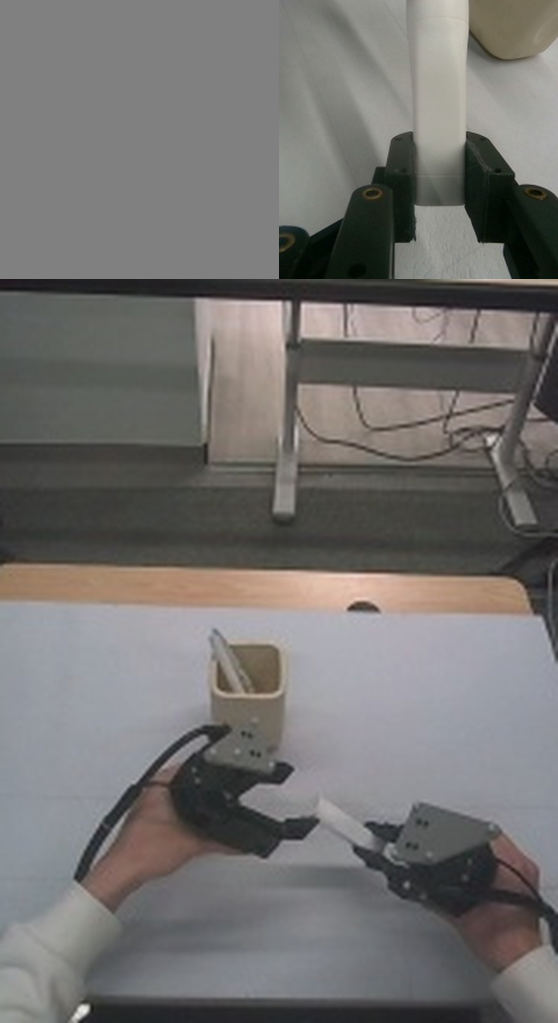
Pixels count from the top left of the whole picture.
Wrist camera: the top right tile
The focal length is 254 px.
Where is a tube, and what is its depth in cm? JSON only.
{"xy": [437, 98], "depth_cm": 8.2}
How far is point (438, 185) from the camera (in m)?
0.084
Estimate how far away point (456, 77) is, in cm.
8.2
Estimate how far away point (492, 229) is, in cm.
6.9
